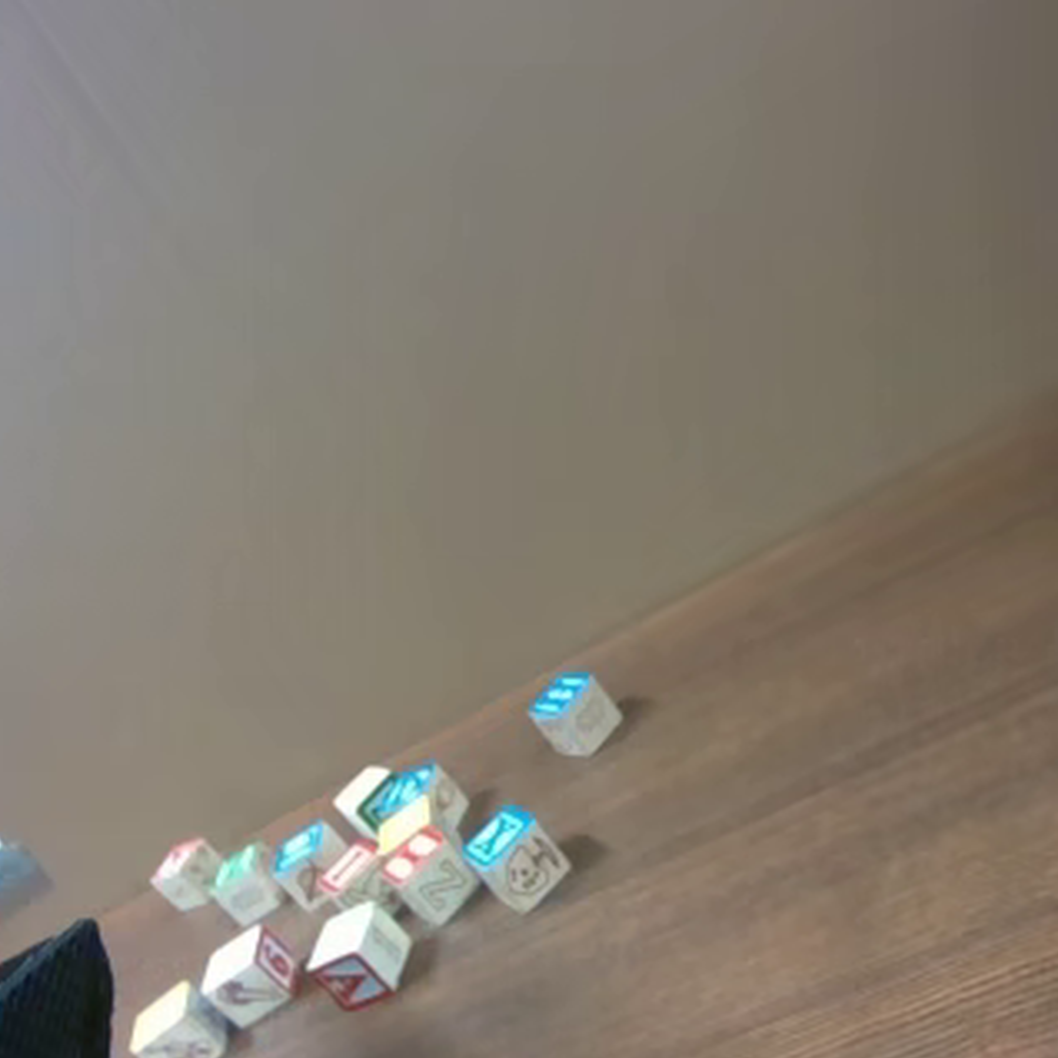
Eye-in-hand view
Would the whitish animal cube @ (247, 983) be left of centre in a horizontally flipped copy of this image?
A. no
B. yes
A. no
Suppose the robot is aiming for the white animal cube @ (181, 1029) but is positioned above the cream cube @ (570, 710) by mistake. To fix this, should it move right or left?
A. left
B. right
A. left
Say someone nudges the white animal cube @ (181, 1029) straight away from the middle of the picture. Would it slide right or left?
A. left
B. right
A. left
